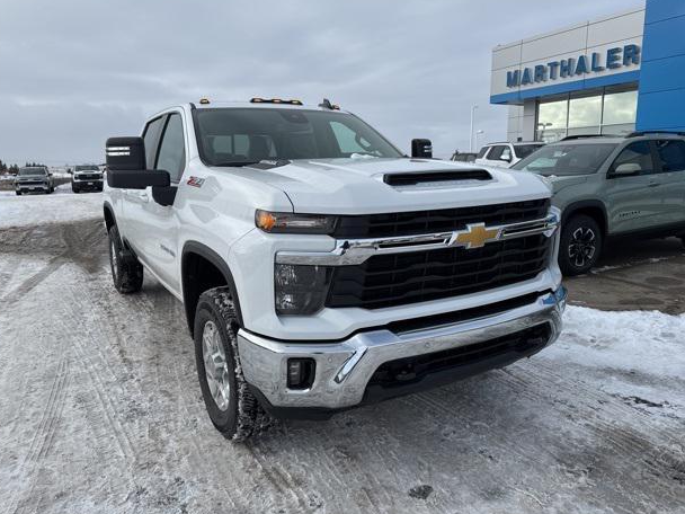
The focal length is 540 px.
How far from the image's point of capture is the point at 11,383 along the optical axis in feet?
12.6

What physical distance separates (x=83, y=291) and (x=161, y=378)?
3.29 meters

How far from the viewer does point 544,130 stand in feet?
83.8

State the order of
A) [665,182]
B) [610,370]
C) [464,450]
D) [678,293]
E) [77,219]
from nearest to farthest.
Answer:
1. [464,450]
2. [610,370]
3. [678,293]
4. [665,182]
5. [77,219]

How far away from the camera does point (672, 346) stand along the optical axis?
4.28 metres

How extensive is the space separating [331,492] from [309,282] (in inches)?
40.5

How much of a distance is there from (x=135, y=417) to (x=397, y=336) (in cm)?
185

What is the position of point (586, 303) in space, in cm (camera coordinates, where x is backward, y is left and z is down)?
(-549, -249, 48)

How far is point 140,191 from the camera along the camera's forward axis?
4.56m

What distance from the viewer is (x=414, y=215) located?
250 centimetres

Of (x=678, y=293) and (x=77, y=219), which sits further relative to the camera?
(x=77, y=219)

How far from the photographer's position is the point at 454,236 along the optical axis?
8.51 feet

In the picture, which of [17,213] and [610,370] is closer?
[610,370]

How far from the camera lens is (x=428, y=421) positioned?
3.23m

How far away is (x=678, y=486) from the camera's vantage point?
2575 mm

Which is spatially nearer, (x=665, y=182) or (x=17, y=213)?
(x=665, y=182)

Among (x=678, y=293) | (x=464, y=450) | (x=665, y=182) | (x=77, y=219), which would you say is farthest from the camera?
(x=77, y=219)

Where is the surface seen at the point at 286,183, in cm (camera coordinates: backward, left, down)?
(-265, 27, -36)

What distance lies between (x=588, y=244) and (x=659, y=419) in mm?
3994

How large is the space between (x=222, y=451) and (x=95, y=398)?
1.20 metres

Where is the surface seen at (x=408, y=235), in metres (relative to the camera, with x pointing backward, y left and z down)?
(-2.48, -0.30, -0.10)

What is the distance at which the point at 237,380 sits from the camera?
274 centimetres

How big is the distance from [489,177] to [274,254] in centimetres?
131
